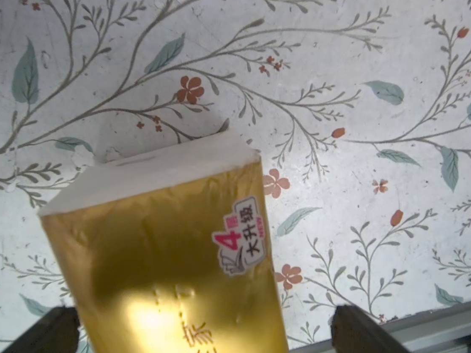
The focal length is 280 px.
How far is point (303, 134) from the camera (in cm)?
17.0
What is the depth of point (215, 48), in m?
0.157
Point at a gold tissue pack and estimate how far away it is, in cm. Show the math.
Position in the image: (157, 225)
Edges: (75, 302), (273, 272)
Span in the image = sqrt((273 - 75)^2 + (302 - 272)^2) = 200 px
Actual span: about 7.4 cm
Distance from the camera = focal length * actual span / span in the image = 280 * 7.4 / 200 = 10.4 cm
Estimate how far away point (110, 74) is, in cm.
15.6
